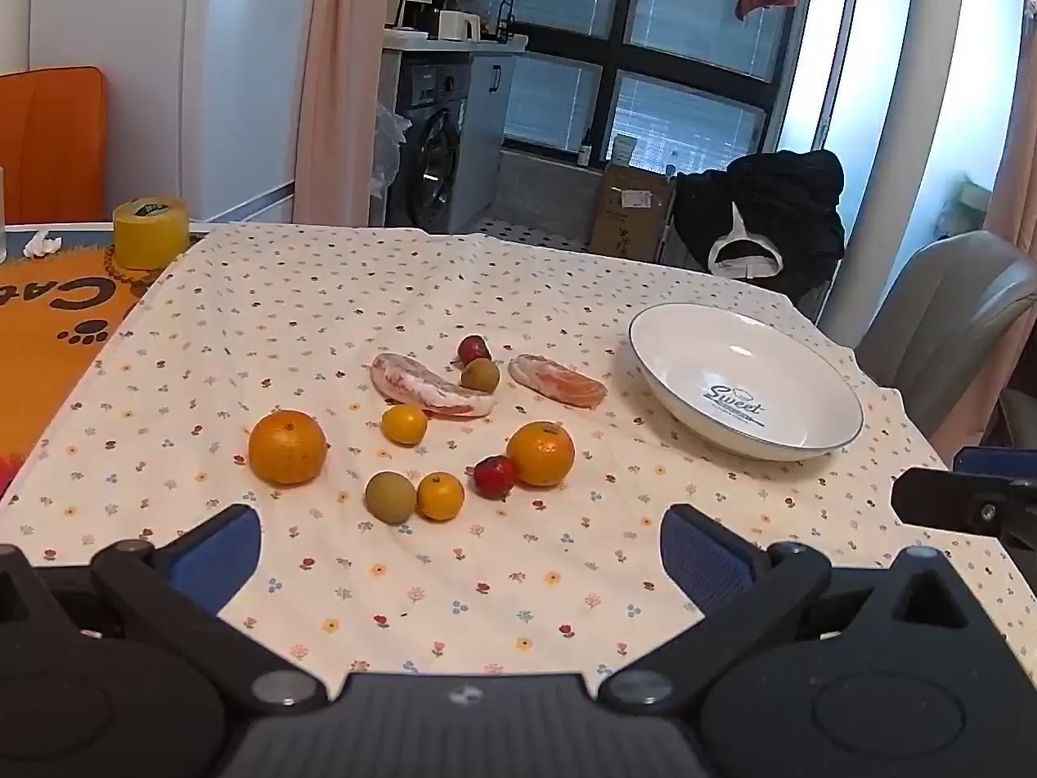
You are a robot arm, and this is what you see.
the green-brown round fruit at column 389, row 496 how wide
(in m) Approximately 0.027 m.
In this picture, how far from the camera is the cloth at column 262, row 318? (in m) Looks like 0.476 m.
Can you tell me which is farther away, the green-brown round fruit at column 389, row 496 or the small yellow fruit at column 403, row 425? It's the small yellow fruit.
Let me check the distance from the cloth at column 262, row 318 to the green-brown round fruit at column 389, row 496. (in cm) Approximately 23.4 cm.
